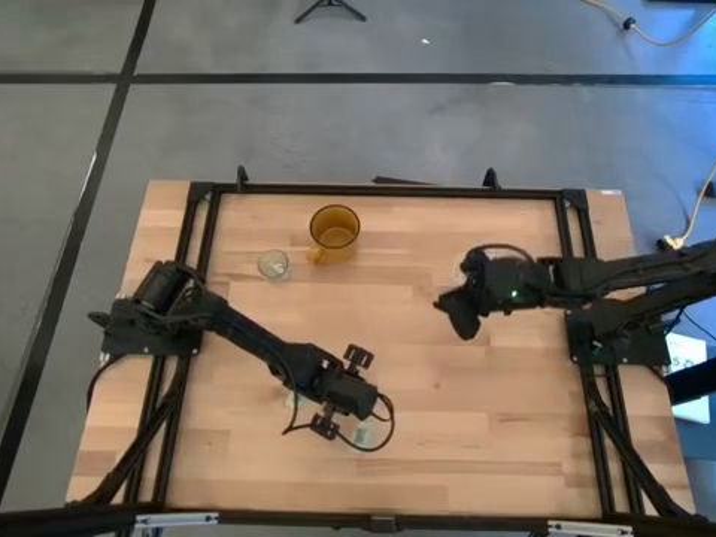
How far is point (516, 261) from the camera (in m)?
0.719
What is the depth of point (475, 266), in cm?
79.3
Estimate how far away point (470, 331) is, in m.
0.785
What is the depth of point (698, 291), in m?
0.763
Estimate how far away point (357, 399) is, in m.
0.770
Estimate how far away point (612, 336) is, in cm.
91.2
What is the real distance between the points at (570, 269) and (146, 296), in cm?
63.2
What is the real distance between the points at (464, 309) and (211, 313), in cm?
39.4
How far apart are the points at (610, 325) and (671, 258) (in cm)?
23.7
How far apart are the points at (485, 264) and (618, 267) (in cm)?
20.4
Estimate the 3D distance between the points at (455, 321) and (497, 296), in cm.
8.6
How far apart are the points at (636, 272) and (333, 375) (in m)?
0.500
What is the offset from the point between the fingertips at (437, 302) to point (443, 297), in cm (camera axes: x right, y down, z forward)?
1.2, -0.8, 0.5
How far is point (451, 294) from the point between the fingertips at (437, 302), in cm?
2.9
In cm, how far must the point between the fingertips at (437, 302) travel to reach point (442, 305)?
3.2
